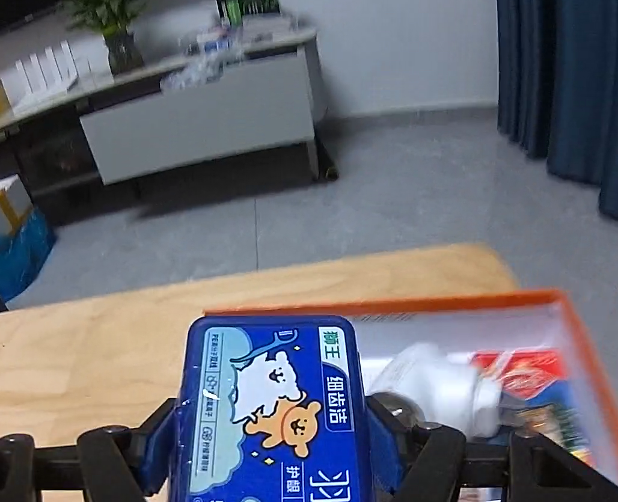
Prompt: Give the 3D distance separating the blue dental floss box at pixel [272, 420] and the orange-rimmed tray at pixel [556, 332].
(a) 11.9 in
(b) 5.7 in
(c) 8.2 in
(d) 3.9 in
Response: (c) 8.2 in

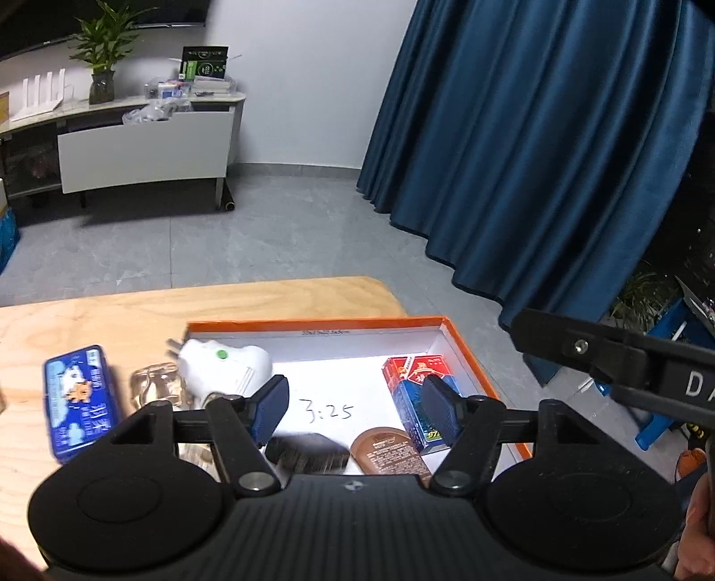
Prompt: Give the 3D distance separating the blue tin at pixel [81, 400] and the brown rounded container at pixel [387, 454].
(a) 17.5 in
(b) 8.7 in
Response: (b) 8.7 in

